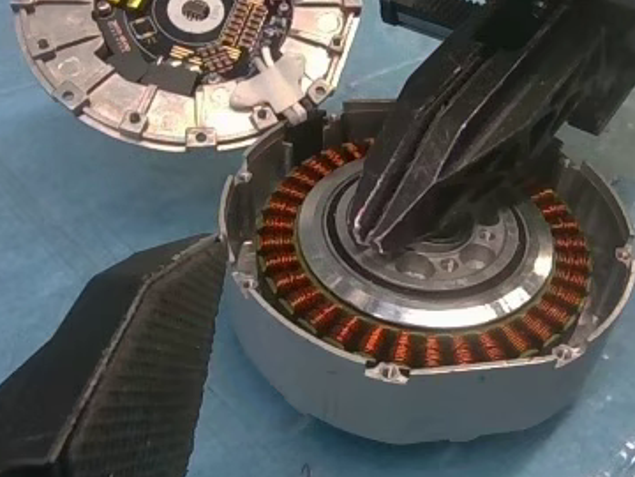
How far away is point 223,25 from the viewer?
19.7 centimetres

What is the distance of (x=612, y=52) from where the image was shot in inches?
6.43

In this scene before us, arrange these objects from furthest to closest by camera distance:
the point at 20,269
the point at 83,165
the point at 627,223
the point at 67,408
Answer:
the point at 83,165, the point at 20,269, the point at 627,223, the point at 67,408

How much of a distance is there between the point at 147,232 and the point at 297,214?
0.186 ft

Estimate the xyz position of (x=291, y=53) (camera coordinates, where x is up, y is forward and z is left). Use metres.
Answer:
(0.051, 0.189, 0.007)

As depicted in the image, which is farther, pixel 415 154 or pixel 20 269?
pixel 20 269

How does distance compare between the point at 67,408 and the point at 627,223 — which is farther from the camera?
the point at 627,223

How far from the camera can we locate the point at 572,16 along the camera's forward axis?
155 millimetres

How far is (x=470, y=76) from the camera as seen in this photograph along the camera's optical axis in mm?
155

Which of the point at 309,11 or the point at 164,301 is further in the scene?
the point at 309,11

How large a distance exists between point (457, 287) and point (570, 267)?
0.094ft

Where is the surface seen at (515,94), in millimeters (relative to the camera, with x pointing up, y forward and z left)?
(32, 150, -44)

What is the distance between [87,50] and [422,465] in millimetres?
134

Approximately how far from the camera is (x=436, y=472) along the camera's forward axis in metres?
0.150

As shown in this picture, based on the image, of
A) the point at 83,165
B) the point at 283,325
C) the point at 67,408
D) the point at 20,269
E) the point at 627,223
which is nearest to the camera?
the point at 67,408

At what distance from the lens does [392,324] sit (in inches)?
5.60

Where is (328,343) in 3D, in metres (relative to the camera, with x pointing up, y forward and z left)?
(-0.021, 0.139, -0.003)

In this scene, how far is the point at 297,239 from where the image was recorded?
0.159 metres

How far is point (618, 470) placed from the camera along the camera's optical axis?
0.495 ft

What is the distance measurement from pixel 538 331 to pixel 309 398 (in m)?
0.049

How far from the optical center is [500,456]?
6.03 inches

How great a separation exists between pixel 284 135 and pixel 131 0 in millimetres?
61

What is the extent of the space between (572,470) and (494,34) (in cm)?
10.1
